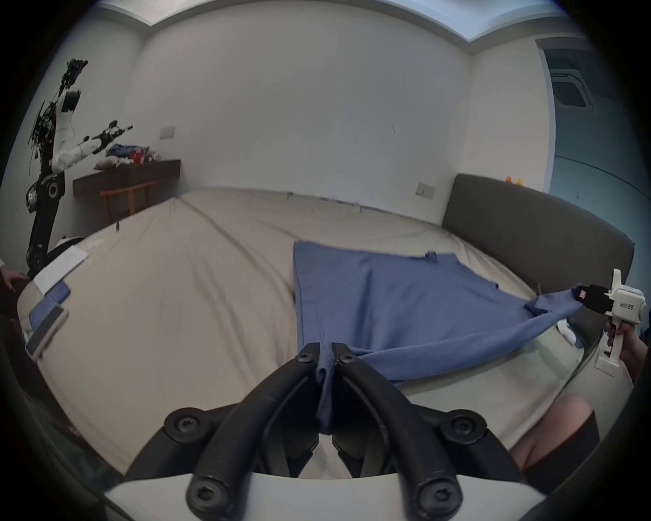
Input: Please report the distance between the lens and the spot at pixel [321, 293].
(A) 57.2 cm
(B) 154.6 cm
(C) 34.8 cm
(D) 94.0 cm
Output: C
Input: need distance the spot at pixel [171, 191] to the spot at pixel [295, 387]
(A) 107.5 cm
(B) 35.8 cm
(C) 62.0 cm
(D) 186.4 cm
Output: D
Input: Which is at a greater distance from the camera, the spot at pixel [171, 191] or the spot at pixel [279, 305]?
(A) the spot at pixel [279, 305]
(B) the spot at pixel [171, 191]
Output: B
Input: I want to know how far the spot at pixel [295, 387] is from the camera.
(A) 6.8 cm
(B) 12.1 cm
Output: A
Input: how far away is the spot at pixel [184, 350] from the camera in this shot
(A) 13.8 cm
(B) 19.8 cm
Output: B
